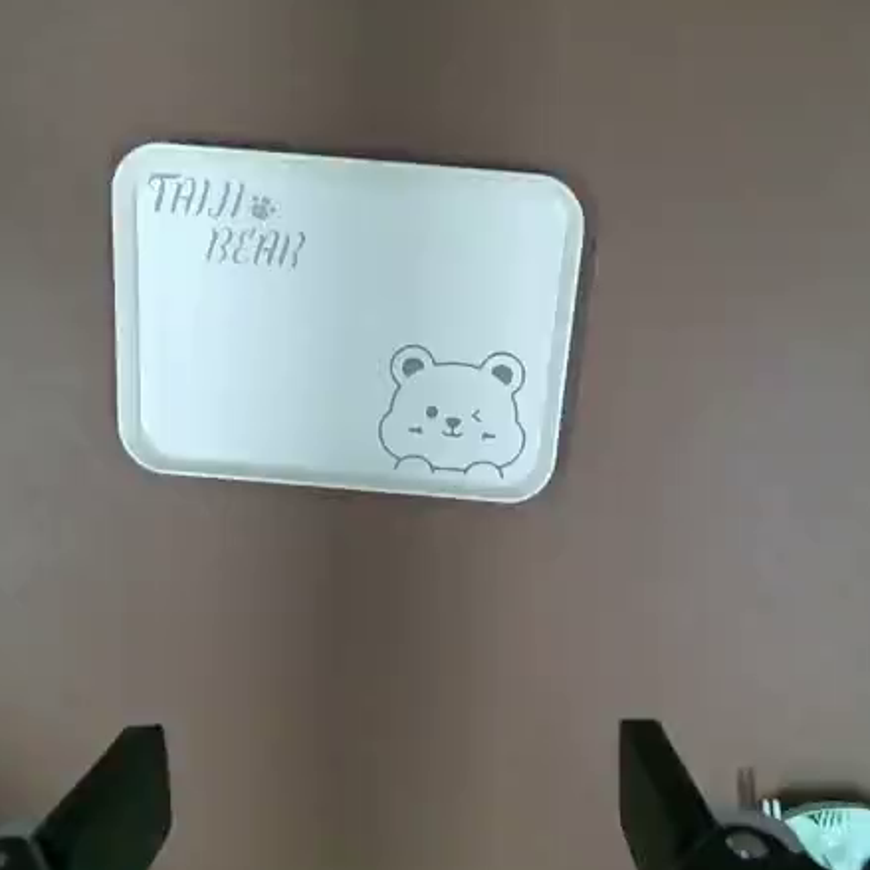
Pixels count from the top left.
Along the gripper's forward direction, how far do the fingertips have left to the tray near column 282, row 333? Give it in cm. Answer in JSON.
Answer: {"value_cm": 38.7}
Shift needed to aim at the tray near column 282, row 333, excluding any forward motion? Give it in cm. Answer in JSON. Positive means right and down.
Answer: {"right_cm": -10.3, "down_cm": -9.6}
